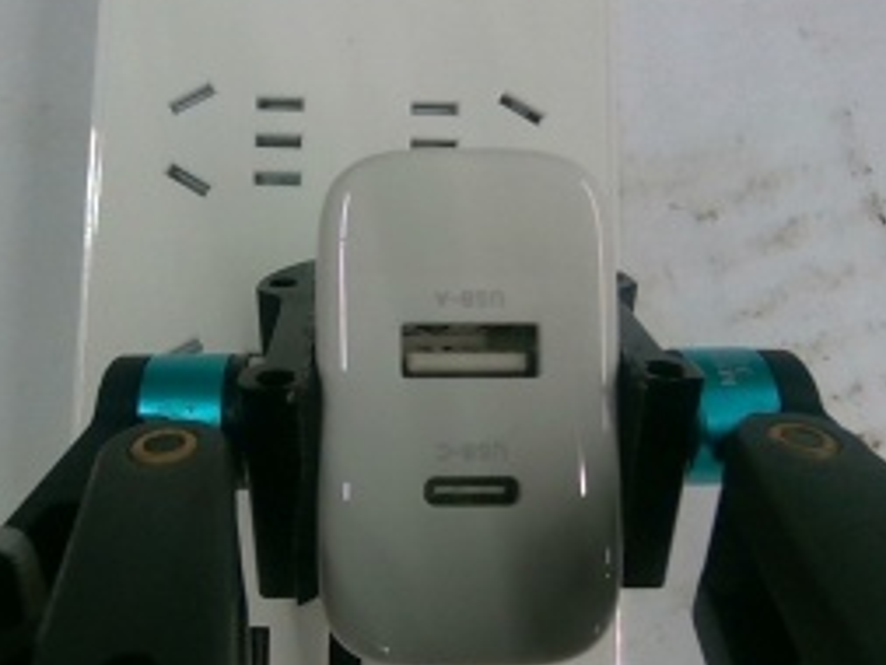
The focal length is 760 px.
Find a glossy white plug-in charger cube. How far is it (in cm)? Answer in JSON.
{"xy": [467, 502], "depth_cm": 8.6}
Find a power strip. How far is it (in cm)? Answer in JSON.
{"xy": [299, 61], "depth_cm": 12.5}
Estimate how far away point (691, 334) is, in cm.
15.2
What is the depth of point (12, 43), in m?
0.155
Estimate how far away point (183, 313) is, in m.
0.120
